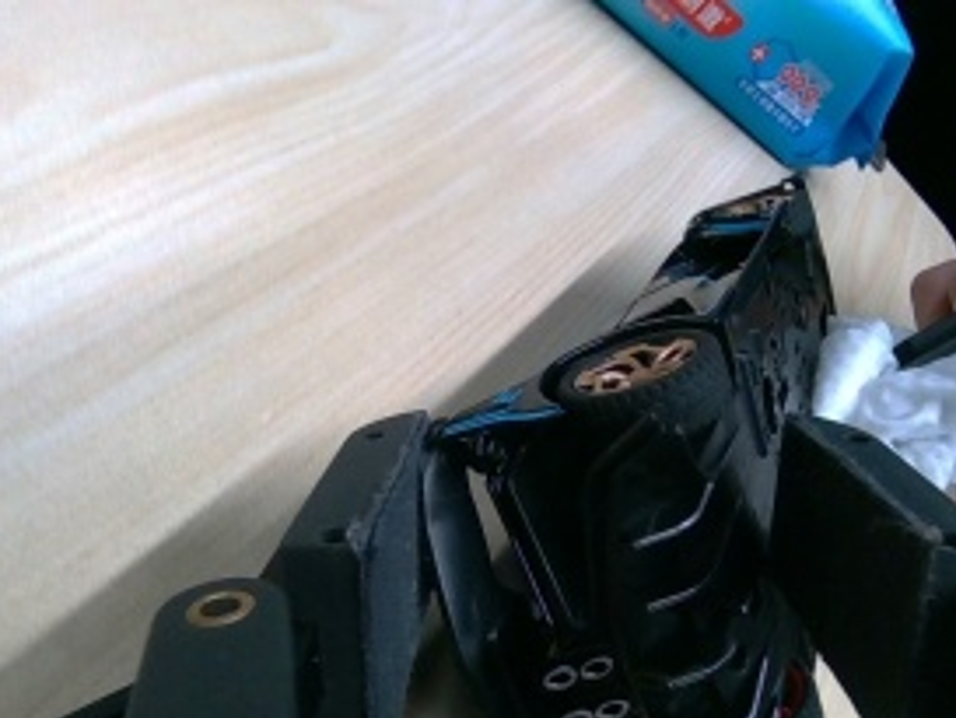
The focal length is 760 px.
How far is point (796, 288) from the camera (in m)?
0.14
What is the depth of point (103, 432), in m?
0.10
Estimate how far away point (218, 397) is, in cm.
11.7
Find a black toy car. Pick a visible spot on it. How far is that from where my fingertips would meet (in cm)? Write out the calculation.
Where the fingertips would meet: pixel (604, 471), depth ≈ 11.4 cm
Black toy car: pixel (635, 646), depth ≈ 8.2 cm
Forward = object depth - fingertip depth = 8.2 - 11.4 = -3.2 cm
Right of the fingertips ≈ 0.1 cm
Down from the fingertips ≈ 1.7 cm
Total distance = √(forward² + right² + down²) = √((-3.2)² + 0.1² + 1.7²) = 3.6 cm
